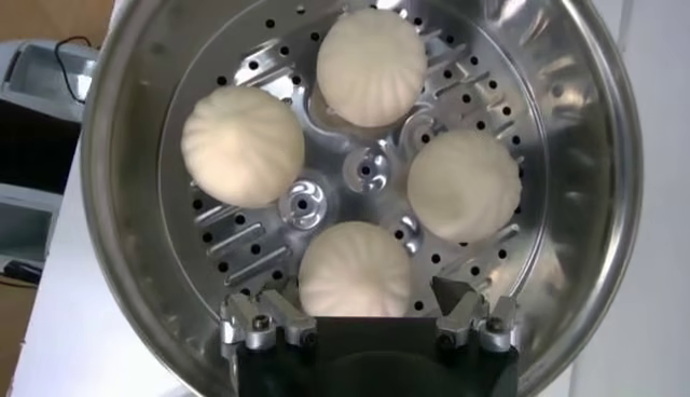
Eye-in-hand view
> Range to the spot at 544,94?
9.4 inches.
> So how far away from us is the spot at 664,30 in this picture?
15.7 inches.
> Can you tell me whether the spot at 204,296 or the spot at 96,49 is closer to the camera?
The spot at 204,296.
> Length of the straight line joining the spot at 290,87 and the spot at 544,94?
6.8 inches.
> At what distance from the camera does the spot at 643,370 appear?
15.7 inches.
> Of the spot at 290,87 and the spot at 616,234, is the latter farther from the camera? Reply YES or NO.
NO.
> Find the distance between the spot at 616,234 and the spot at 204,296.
9.8 inches.
